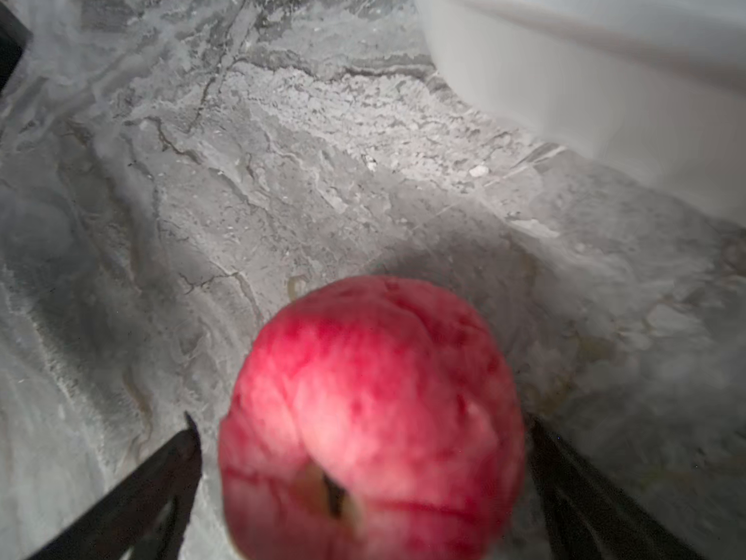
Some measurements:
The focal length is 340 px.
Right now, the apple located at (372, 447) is 1.8 in from the gripper tips.
